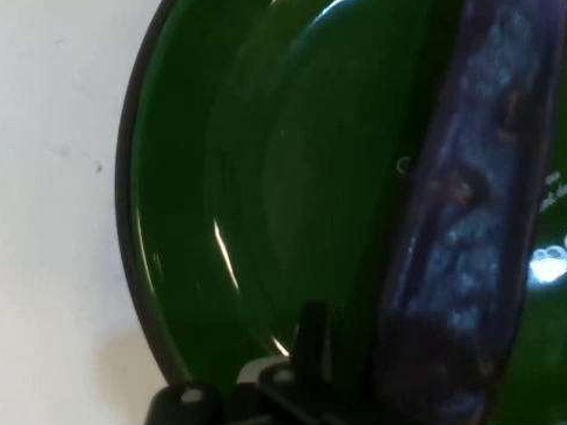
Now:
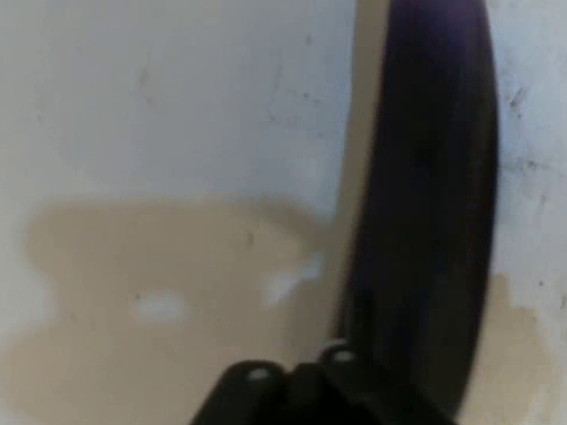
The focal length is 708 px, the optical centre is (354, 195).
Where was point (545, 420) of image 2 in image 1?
out of view
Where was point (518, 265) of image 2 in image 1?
out of view
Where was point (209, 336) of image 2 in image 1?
out of view
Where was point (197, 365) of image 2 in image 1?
out of view
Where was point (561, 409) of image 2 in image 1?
out of view
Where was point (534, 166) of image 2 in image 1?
out of view
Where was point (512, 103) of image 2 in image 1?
out of view
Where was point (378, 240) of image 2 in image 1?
out of view
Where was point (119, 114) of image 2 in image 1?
out of view
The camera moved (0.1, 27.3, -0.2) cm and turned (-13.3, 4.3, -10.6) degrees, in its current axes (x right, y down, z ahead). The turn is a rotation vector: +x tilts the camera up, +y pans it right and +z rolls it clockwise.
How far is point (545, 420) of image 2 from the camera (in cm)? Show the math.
Match in image 1: out of view, so can't triangulate
Estimated depth: about 25.9 cm
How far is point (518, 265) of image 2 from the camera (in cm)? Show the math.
Match in image 1: out of view, so can't triangulate
Estimated depth: about 25.4 cm
